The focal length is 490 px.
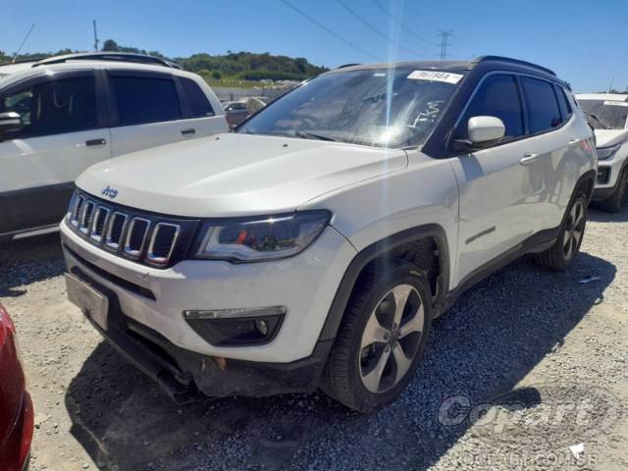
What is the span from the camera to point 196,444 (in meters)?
2.36

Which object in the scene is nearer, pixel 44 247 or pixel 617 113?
pixel 44 247

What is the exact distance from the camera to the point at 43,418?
2.54 meters

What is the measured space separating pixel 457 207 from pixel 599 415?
1361 millimetres

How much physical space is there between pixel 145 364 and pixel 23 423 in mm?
507

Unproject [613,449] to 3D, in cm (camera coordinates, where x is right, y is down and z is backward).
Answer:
(147, 105, -241)

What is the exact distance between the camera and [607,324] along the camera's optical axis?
3.74m

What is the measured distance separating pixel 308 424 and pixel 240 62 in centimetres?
6985

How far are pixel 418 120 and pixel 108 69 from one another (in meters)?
3.63

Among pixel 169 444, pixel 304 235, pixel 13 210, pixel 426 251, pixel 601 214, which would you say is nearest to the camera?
pixel 304 235

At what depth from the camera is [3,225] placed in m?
4.32

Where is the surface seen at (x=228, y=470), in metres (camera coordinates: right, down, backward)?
(-0.39, 1.06, -2.21)

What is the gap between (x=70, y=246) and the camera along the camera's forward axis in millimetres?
2566

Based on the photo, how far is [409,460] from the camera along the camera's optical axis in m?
2.30

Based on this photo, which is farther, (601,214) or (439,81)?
(601,214)

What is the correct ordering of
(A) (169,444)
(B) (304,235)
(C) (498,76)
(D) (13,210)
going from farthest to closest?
(D) (13,210) → (C) (498,76) → (A) (169,444) → (B) (304,235)

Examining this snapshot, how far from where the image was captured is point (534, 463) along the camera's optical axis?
2.30 m

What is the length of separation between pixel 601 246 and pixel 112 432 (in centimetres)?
553

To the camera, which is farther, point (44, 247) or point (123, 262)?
point (44, 247)

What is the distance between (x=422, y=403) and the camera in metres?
2.70

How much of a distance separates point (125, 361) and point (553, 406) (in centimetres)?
251

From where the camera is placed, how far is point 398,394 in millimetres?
2682

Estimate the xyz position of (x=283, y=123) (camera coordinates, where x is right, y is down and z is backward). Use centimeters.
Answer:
(-21, -76, -335)
